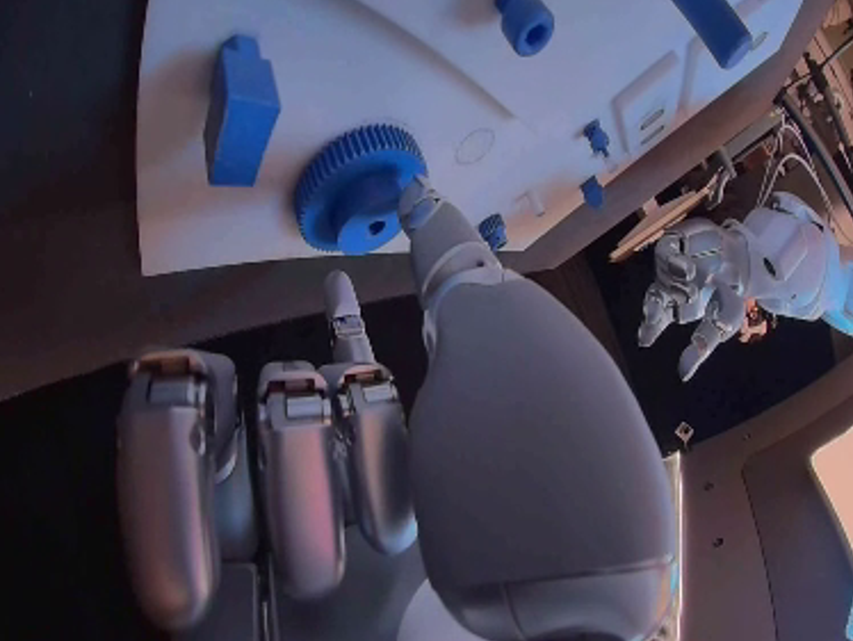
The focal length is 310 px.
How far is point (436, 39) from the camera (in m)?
0.07
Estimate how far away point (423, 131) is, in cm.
12.1
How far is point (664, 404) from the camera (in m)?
2.41
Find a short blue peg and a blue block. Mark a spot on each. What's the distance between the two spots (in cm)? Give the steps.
Short blue peg: pixel (523, 14), depth ~ 6.0 cm
Blue block: pixel (240, 106), depth ~ 5.0 cm
Offset across the image ~ 6.9 cm
Depth offset = 6.0 - 5.0 = 1.0 cm
Total distance = sqrt(offset across the image**2 + depth offset**2) = sqrt(6.9**2 + 1.0**2) = 7.0 cm
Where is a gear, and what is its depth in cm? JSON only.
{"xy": [359, 185], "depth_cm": 11.2}
